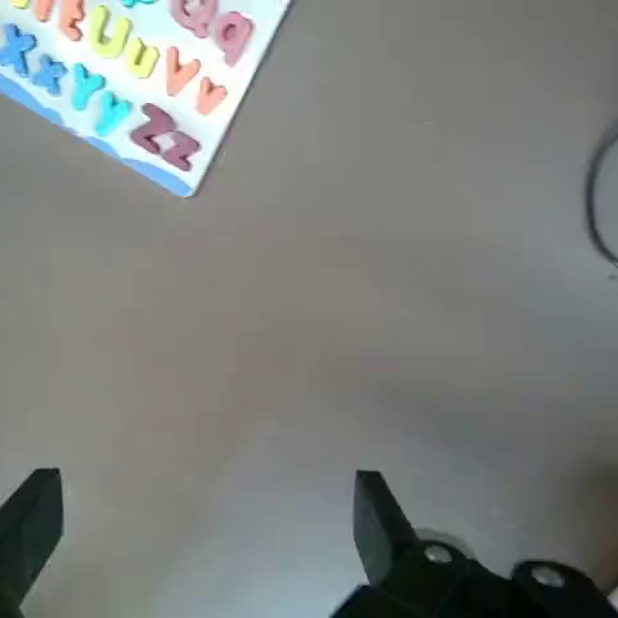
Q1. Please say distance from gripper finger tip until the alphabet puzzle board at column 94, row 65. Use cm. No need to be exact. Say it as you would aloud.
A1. Thirty-six centimetres

